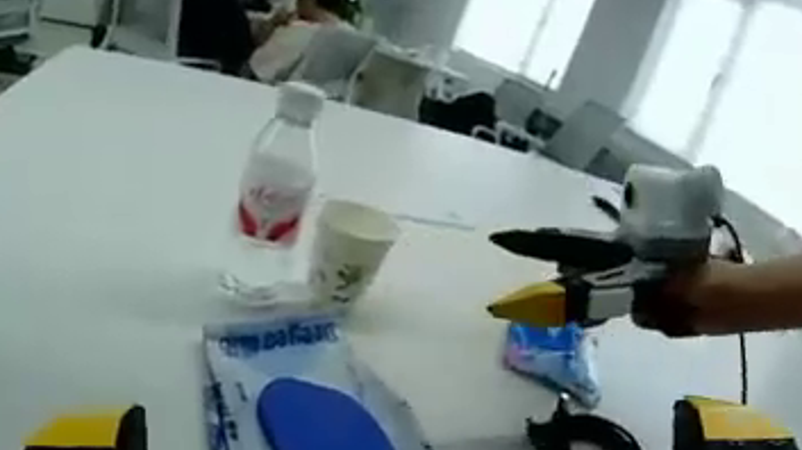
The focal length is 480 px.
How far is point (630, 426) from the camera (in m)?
0.389
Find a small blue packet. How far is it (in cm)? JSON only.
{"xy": [553, 355], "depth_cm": 40.3}
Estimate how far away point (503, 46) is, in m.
4.090
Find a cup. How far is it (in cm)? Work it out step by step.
Position in the image: (355, 235)
Edge pixels: (315, 247), (379, 263)
Apparent size = √((379 − 315)² + (263 − 247)²) = 66 px
True size ≈ 5.3 cm
Distance from the camera = focal length × true size / apparent size = 480 × 5.3 / 66 = 38.5 cm
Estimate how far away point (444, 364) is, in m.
0.394
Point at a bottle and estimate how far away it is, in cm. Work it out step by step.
Position in the image: (280, 178)
Edge pixels: (242, 185), (306, 200)
Apparent size = √((306 − 242)² + (200 − 185)²) = 66 px
True size ≈ 4.8 cm
Distance from the camera = focal length × true size / apparent size = 480 × 4.8 / 66 = 34.9 cm
